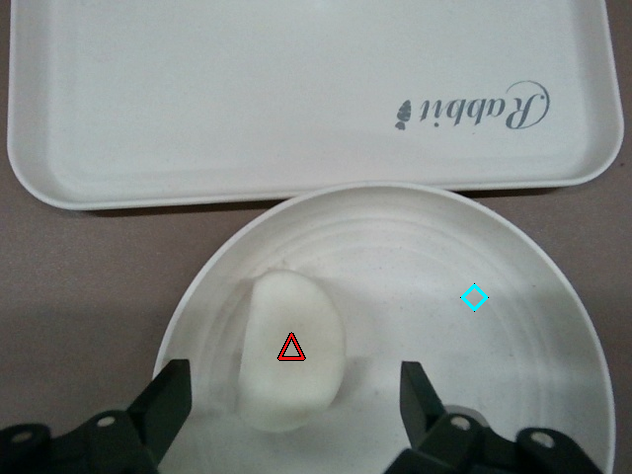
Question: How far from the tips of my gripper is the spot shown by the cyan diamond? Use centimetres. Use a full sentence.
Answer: Distance from the claw tips to the spot shown by the cyan diamond is estimated at 9.4 cm.

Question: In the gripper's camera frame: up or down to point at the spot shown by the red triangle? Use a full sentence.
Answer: In my own camera frame, to point at the spot shown by the red triangle I have to go up.

